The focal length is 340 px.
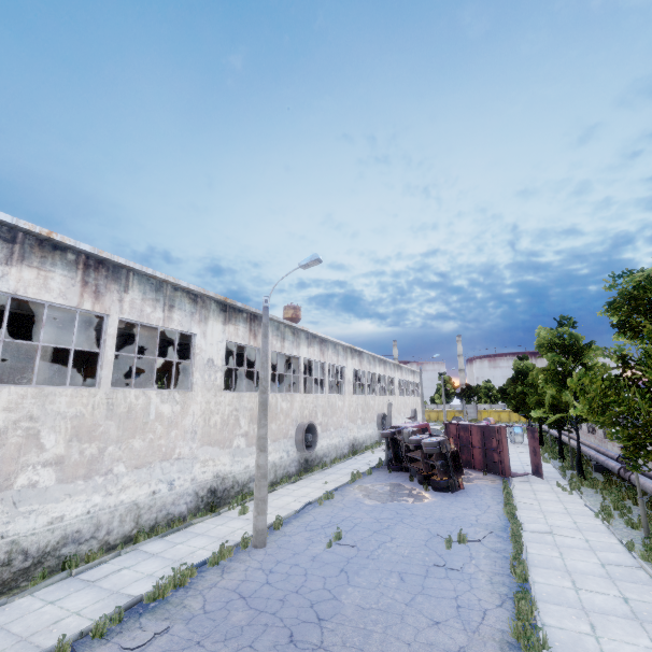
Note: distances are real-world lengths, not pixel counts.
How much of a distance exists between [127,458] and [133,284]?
6511 millimetres

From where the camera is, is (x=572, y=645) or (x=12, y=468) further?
(x=12, y=468)

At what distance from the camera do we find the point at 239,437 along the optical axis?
59.0ft

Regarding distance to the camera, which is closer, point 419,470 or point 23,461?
point 23,461

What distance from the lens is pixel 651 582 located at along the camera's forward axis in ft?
30.0

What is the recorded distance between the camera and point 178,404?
14.7 m

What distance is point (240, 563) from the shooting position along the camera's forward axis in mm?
10615

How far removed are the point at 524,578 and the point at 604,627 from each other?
2.02 meters

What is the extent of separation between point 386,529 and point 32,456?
472 inches

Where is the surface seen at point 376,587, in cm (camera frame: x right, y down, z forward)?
(133, 700, 908)

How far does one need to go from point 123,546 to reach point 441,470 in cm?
1506

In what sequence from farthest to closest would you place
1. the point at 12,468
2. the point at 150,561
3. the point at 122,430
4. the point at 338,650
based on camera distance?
the point at 122,430 > the point at 150,561 > the point at 12,468 > the point at 338,650

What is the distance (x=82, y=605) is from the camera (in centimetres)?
852

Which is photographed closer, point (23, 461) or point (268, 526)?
point (23, 461)

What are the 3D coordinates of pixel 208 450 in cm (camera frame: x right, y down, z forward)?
(-547, 581, 1599)

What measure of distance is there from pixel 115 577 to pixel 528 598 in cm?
1109

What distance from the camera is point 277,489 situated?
1931 centimetres

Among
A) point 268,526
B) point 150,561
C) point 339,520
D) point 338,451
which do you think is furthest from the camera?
point 338,451

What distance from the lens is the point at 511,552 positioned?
10509mm

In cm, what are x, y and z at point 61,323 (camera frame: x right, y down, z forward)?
(-1726, -13, 2267)

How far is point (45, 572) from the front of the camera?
9.90m

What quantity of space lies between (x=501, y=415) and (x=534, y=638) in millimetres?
71986

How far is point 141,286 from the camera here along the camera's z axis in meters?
13.8
